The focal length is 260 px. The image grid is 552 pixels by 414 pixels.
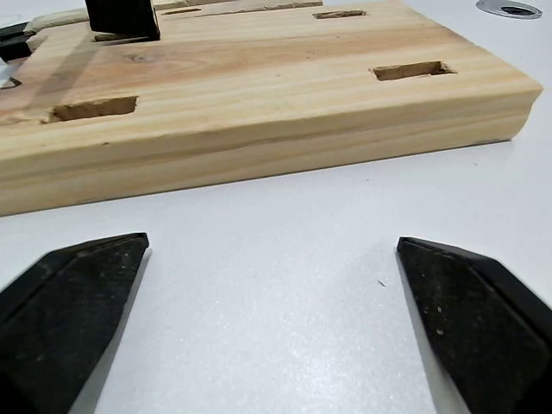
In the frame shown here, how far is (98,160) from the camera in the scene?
102 mm

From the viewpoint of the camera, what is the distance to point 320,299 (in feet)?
0.28

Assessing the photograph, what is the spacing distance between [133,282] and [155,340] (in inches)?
0.93

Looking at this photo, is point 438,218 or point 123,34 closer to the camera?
point 438,218

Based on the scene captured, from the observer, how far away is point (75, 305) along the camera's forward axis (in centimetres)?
6.4

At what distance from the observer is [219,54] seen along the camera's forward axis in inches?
5.48

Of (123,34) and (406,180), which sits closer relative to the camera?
(406,180)

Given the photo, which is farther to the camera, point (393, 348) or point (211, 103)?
point (211, 103)

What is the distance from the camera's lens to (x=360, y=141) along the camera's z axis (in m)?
0.12

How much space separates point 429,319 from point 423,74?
122 mm

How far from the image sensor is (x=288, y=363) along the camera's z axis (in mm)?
74

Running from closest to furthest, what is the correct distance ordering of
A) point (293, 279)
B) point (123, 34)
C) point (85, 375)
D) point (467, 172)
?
point (85, 375)
point (293, 279)
point (467, 172)
point (123, 34)

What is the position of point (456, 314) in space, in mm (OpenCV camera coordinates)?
(45, 23, 65)

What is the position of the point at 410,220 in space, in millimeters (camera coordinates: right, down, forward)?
(53, -1, 103)

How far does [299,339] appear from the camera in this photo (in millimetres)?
78

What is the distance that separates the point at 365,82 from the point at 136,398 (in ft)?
0.47

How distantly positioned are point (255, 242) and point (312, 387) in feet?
0.16

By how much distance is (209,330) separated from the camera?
81mm

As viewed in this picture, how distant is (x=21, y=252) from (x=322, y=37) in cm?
17.8

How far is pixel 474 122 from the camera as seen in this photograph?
12.0 cm

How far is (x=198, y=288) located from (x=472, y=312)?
0.255 feet

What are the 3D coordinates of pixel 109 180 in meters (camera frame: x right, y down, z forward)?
(-0.068, -0.018, 0.108)

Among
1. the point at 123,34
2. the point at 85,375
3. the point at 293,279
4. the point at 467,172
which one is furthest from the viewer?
the point at 123,34
